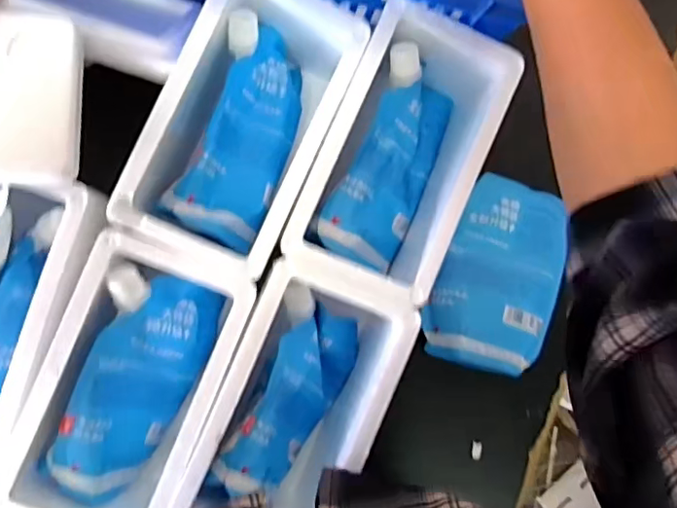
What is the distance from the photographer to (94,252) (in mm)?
413

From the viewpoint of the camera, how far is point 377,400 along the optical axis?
0.437 metres

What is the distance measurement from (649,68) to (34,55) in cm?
39.9

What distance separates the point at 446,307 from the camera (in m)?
0.543

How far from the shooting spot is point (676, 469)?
0.766 feet

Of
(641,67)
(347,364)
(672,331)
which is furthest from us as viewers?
(347,364)

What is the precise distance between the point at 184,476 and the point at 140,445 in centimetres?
7.8

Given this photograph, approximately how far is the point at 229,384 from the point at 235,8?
0.981 ft

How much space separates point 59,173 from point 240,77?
16.5 centimetres

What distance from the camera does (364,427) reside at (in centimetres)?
43.6

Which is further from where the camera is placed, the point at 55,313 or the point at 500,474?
the point at 500,474

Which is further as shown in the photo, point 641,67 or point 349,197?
point 349,197

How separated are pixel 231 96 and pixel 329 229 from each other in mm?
138

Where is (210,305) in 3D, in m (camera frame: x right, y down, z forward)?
(-0.114, 0.045, 0.492)

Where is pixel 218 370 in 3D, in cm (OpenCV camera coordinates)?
(-9.2, 8.9, 42.5)

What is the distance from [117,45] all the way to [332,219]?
21.4 centimetres

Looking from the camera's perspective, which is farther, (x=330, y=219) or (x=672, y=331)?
(x=330, y=219)

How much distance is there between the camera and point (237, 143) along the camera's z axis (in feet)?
1.606

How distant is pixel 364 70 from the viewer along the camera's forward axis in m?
0.439

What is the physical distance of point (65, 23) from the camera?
40.6cm

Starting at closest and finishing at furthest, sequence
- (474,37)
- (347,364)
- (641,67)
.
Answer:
(641,67)
(474,37)
(347,364)

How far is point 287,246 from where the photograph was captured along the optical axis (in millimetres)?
433

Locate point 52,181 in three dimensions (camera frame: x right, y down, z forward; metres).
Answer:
(-0.201, -0.051, 0.388)
